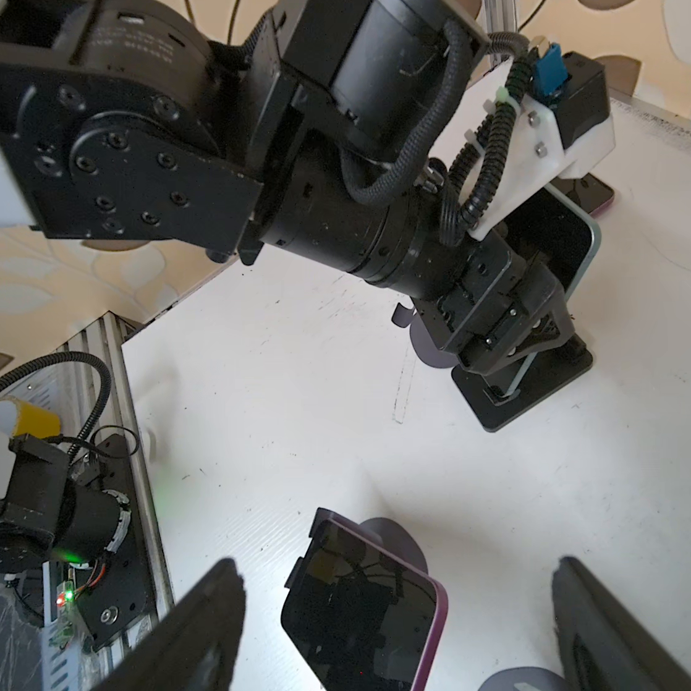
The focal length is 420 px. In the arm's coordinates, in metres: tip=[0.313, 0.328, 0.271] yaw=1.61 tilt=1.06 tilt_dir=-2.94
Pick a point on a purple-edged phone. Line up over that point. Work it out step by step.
Purple-edged phone: pixel (364, 610)
Spot straight below the gripper: (493, 618)
Gap right in the picture ≈ -0.062 m
Gap up in the picture ≈ 0.000 m
Picture right, in the arm's axes = (cos(yaw), sin(yaw)) = (cos(1.61), sin(1.61)) = (-0.039, 0.999)
Picture up, in the arm's axes = (-sin(yaw), cos(yaw)) = (-0.999, -0.039)
Move = gap right * picture right + gap up * picture up = -0.062 * (-0.039, 0.999) + 0.000 * (-0.999, -0.039) = (0.002, -0.062) m
Target = tip + move = (0.313, 0.328) + (0.002, -0.062) = (0.315, 0.266) m
Distance to move = sqrt(0.002^2 + (-0.062)^2) = 0.062 m
Lined up before moving (within 0.02 m)? 0.062 >= 0.02, so no
